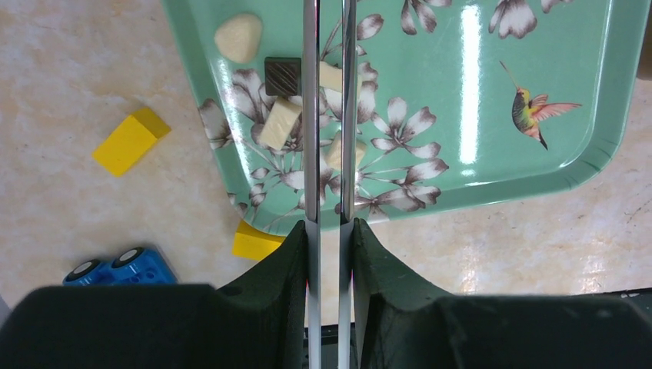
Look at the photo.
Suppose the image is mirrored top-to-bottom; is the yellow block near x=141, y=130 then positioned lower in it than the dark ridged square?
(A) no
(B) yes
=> A
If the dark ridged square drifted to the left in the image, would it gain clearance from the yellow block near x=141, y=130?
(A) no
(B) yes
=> A
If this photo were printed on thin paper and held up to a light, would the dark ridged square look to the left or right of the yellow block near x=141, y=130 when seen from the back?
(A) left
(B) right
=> A
